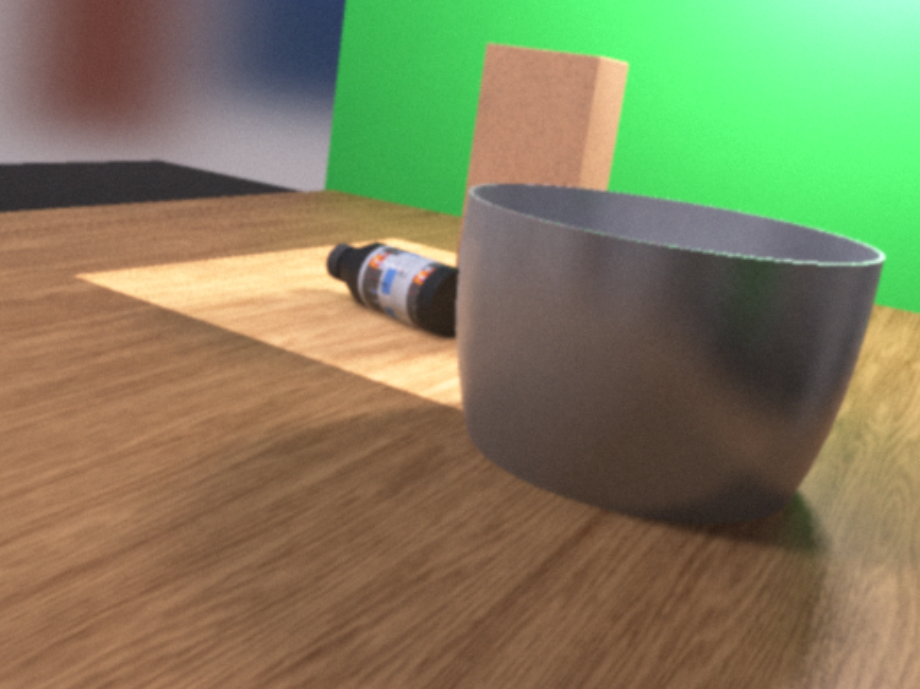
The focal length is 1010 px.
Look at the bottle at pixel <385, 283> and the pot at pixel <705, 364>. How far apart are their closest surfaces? ~0.101 meters.
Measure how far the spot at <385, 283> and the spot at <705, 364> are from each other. ~0.340 meters.
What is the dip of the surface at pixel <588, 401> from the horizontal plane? ~81 deg.
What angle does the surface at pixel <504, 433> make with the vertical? ~15 deg.
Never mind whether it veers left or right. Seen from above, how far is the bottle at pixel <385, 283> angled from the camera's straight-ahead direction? ~47 deg.
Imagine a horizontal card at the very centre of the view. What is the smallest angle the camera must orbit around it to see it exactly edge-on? ~15 deg.
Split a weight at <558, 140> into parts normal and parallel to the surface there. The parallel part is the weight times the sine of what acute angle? ~90 deg.
